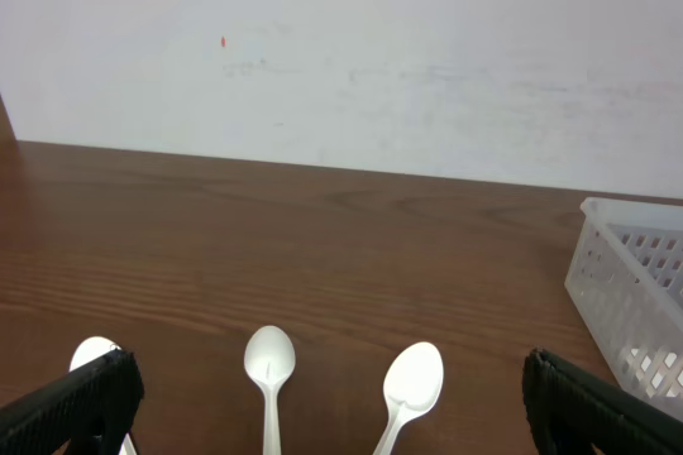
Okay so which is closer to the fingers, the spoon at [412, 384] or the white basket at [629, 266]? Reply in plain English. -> Weighing the spoon at [412, 384] against the white basket, the one closer to the hand is the spoon.
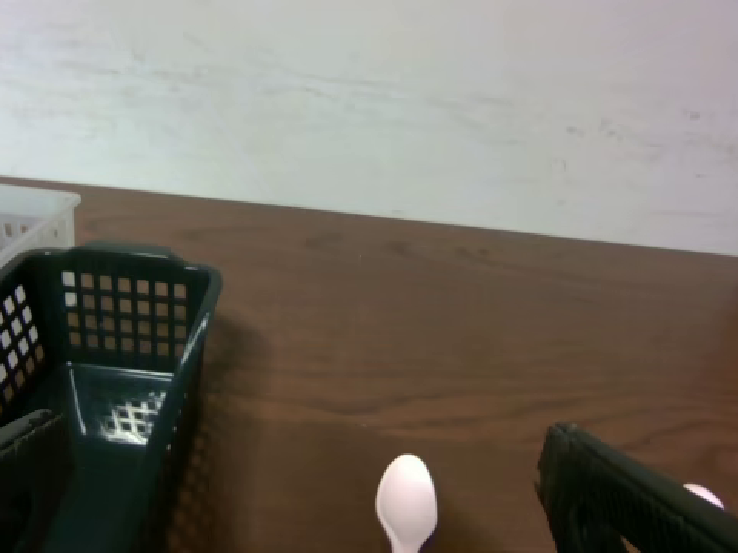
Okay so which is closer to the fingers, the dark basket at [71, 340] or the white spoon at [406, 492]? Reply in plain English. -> Weighing the dark basket against the white spoon at [406, 492], the one closer to the hand is the white spoon.
